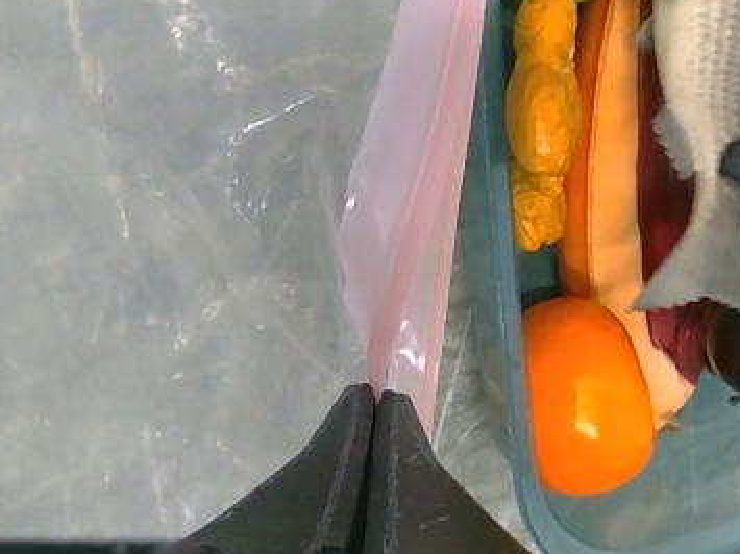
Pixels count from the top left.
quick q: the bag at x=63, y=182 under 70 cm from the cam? yep
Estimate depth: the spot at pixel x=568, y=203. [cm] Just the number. 35.2
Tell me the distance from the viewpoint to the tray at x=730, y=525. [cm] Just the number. 45.5
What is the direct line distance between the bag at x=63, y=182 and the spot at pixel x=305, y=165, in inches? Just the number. 3.6
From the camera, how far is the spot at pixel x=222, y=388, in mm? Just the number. 334
